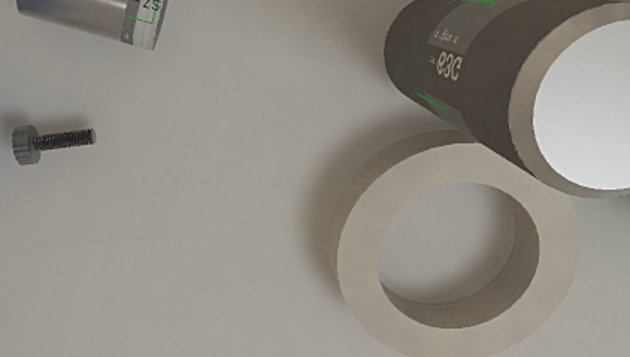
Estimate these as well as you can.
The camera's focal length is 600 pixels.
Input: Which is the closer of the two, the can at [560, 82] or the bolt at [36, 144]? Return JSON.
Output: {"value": "can"}
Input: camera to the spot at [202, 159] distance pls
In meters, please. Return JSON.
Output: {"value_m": 0.298}
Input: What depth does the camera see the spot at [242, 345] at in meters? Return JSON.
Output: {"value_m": 0.336}
